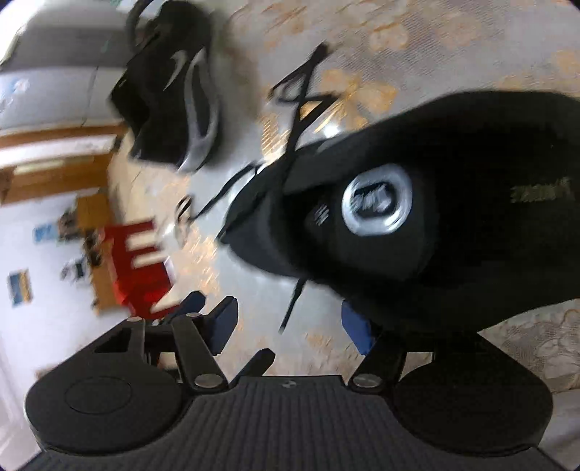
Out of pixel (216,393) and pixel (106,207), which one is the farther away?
pixel (106,207)
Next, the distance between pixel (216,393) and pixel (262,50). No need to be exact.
294 millimeters
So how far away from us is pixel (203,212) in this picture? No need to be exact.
352 millimeters
